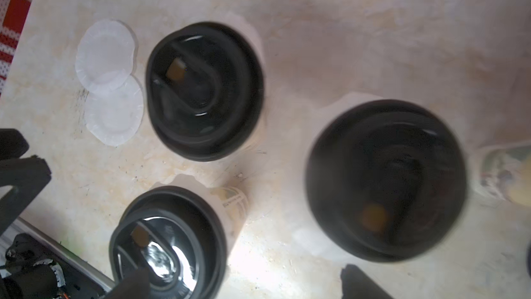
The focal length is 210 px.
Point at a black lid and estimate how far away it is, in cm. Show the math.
Location: (205, 78)
Endpoints: (147, 96), (263, 87)
Size in pixels = √((263 − 147)² + (96 − 87)²) = 116 px
Physical size ≈ 7.8 cm
Distance from the camera = focal length × physical size / size in pixels = 210 × 7.8 / 116 = 14.1 cm
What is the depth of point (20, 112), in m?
0.407
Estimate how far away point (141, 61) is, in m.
0.357
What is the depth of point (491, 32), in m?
0.265
